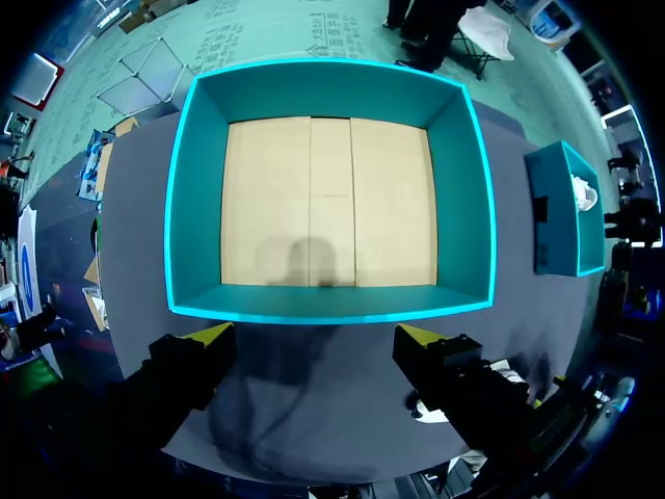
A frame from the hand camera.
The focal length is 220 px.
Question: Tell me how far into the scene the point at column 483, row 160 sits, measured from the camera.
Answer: about 200 millimeters

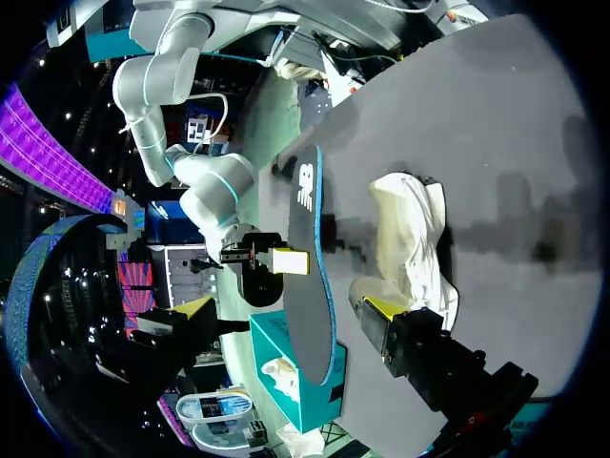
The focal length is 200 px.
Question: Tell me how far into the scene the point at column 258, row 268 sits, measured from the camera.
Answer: about 282 millimeters

